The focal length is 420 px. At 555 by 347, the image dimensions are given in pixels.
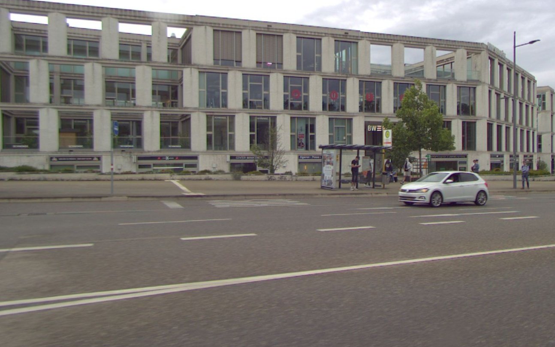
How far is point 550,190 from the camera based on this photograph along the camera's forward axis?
89.2ft

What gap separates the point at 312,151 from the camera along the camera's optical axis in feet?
143

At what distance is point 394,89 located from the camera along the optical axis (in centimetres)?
4613

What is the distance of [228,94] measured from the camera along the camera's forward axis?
134 feet

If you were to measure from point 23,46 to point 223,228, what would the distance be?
1696 inches

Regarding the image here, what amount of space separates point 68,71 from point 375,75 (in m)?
32.1

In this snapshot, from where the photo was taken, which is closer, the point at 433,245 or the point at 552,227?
the point at 433,245

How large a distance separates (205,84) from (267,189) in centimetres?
2272

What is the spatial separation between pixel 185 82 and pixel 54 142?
12284mm

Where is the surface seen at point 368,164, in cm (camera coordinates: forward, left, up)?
(2625, -571, 56)

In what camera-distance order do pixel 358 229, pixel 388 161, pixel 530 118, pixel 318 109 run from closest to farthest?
pixel 358 229
pixel 388 161
pixel 318 109
pixel 530 118

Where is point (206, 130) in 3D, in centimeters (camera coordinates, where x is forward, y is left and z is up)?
(4077, 683, 402)

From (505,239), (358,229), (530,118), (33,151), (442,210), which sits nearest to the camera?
(505,239)

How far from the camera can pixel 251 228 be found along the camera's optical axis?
9.49 metres

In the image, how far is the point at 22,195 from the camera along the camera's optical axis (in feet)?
51.7

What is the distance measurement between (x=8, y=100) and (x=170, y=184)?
22.4m

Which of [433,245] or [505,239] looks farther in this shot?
[505,239]

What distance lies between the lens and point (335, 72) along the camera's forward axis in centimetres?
4391

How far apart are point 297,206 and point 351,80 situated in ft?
104

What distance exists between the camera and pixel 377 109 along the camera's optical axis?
4610 centimetres

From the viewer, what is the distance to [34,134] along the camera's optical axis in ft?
131

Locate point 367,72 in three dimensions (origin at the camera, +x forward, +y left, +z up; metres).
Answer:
(45.07, -9.76, 10.49)
